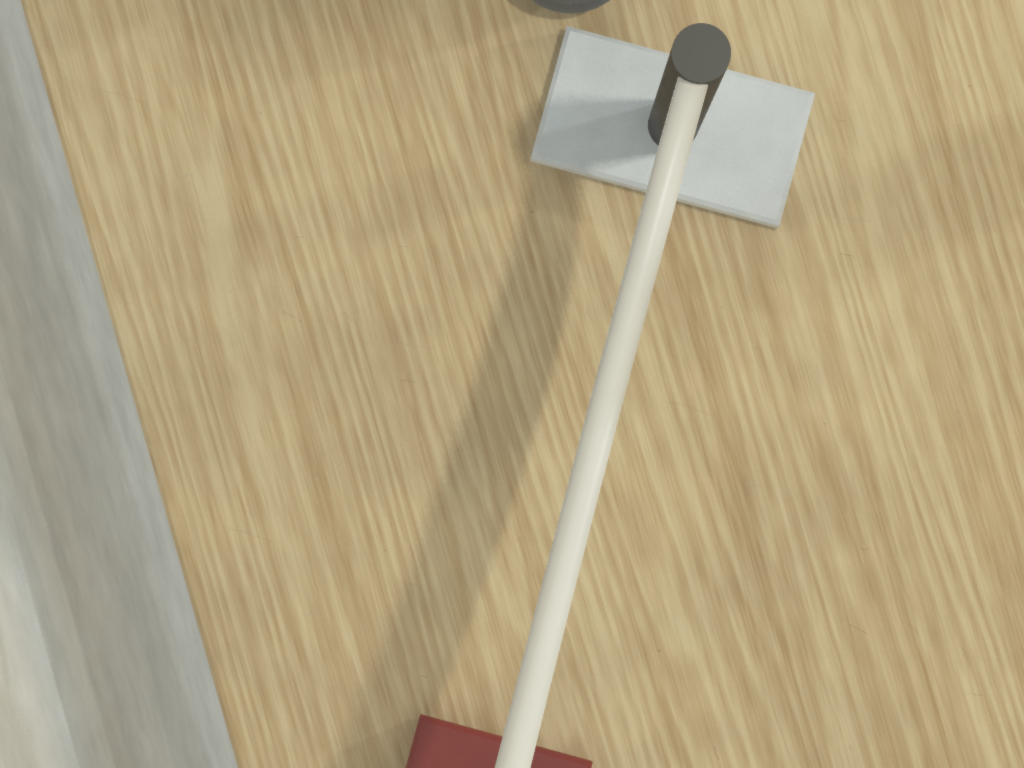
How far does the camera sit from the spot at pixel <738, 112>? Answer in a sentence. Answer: From where the picture was taken, the spot at pixel <738, 112> is about 1.45 m away.
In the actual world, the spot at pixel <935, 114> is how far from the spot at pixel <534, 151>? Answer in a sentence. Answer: Taking depth into account, the spot at pixel <935, 114> and the spot at pixel <534, 151> are 0.18 m apart.
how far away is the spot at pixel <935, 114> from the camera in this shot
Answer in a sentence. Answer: The spot at pixel <935, 114> appears at a camera distance of 1.47 m.
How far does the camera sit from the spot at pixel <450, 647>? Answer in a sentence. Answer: Looking through the camera, the spot at pixel <450, 647> is about 1.45 m away.
